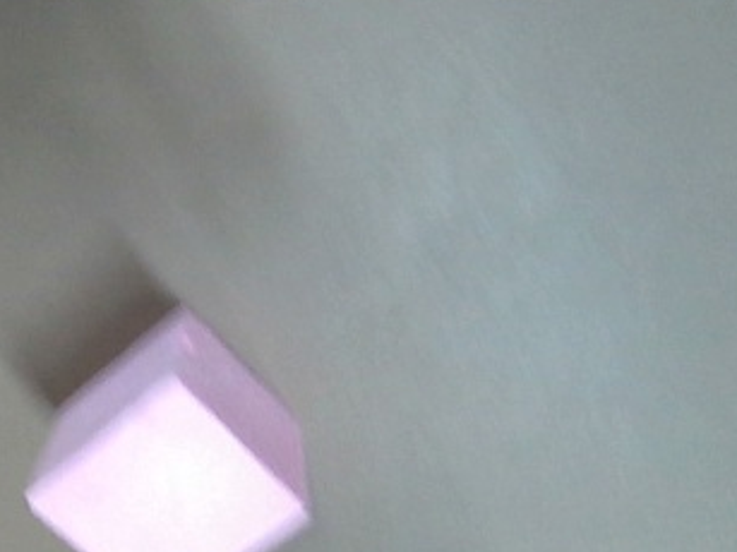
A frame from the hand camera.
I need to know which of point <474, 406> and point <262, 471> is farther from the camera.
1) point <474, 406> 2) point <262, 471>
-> 1)
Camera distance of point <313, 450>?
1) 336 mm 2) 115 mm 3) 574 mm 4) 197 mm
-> 1)
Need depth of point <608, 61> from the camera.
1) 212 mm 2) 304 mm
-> 2)
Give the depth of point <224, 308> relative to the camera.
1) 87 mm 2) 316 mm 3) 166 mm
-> 2)
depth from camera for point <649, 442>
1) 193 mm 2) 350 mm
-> 2)
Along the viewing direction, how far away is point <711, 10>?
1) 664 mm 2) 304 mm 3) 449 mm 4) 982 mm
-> 2)
